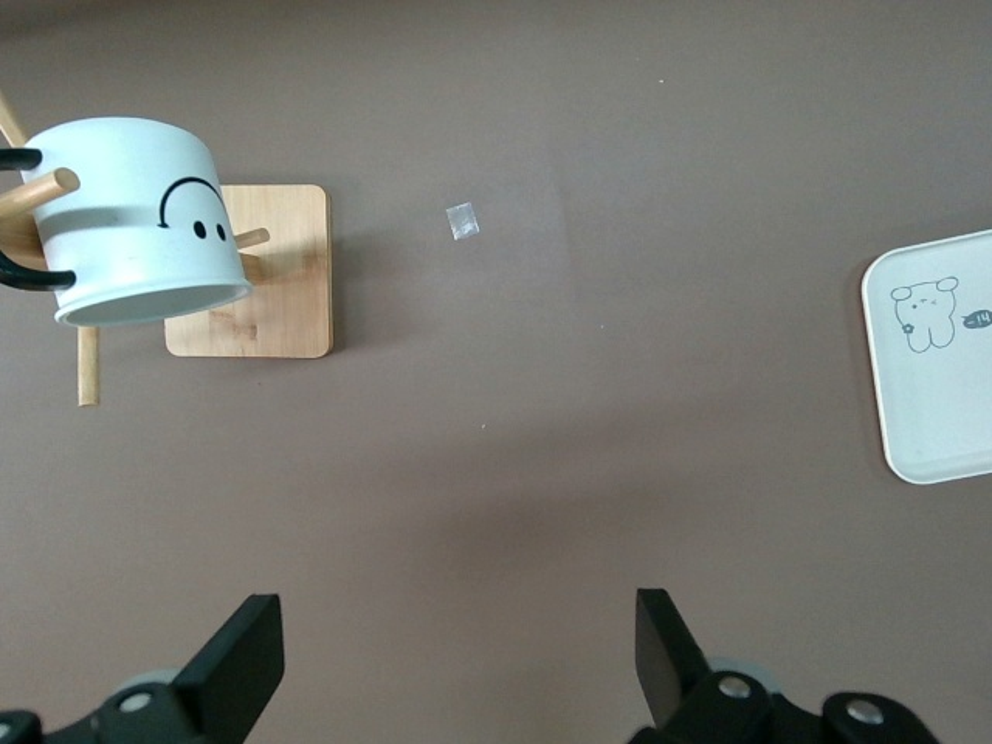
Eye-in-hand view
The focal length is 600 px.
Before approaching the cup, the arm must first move 16.6 centimeters to the left and 12.4 centimeters up.
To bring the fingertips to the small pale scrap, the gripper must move 2.6 centimeters to the left, 17.1 centimeters up and 41.2 centimeters forward.
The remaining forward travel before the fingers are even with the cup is 13.4 centimeters.
